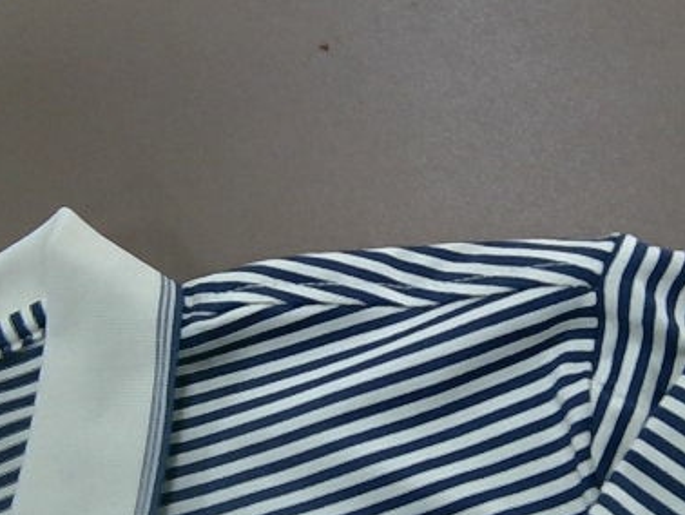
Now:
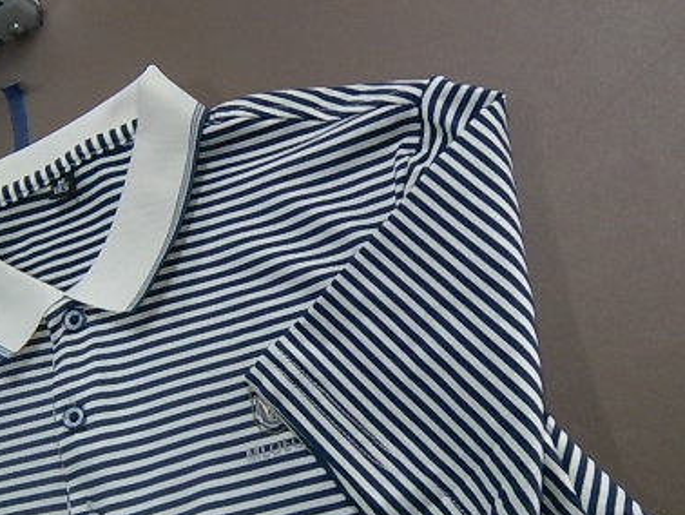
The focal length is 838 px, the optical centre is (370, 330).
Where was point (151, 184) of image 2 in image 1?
[87, 432]
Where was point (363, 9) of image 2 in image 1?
[440, 113]
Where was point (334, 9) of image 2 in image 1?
[387, 112]
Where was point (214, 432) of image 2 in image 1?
out of view
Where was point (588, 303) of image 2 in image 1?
out of view
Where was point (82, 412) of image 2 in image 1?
out of view
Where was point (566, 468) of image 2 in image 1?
out of view
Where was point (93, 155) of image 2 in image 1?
out of view
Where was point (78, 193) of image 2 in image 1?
out of view
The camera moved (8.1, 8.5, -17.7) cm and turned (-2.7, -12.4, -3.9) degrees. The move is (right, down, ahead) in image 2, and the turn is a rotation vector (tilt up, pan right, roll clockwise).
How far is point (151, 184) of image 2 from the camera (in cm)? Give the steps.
In image 1: (87, 432)
Lens distortion: small
Corrected for the turn = (87, 432) rotated by (2.7, 12.4, 3.9) degrees = (274, 376)
Disparity in y = 376 - 184 = 192 px
Pixels from centre = 376 - 330 = 46 px
Depth = (focal length * move down - pixels from centre * move ahead) / disparity = (838 * 8.5 - 46 * (-17.7)) / 192 = (7123 - (-814.2)) / 192 = 7937.2 / 192 = 41.3 cm
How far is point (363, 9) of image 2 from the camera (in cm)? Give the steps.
In image 1: (440, 113)
Lens distortion: small
Corrected for the turn = (440, 113) rotated by (2.7, 12.4, 3.9) degrees = (648, 71)
Disparity in x = 648 - 363 = 285 px
Pixels from centre = 648 - 370 = 278 px
Depth = (focal length * move right - pixels from centre * move ahead) / disparity = (838 * 8.1 - 278 * (-17.7)) / 285 = (6787.8 - (-4920.6)) / 285 = 11708.4 / 285 = 41.1 cm
